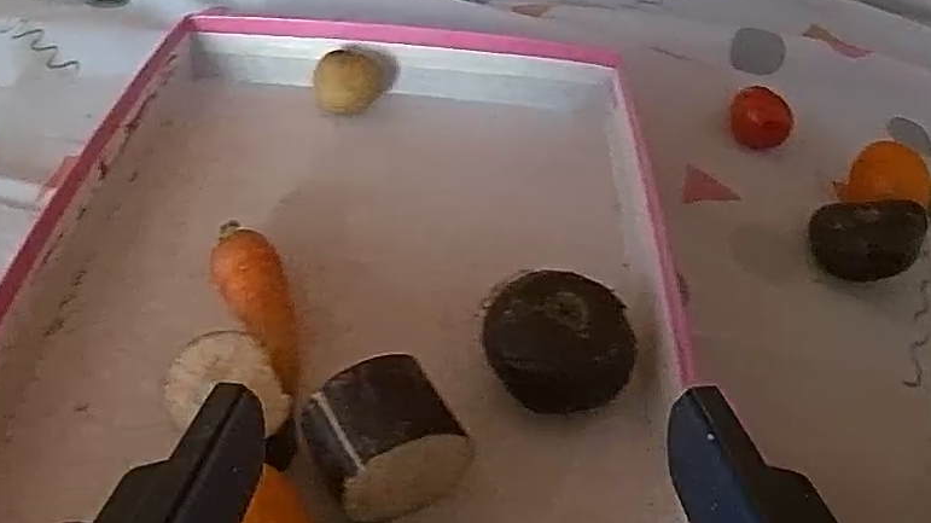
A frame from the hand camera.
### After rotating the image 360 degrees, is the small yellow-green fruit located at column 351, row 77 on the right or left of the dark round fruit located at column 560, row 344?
left

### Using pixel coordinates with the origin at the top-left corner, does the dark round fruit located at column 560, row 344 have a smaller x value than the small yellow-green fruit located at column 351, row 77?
no

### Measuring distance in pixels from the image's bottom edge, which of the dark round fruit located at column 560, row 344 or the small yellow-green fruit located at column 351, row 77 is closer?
the dark round fruit

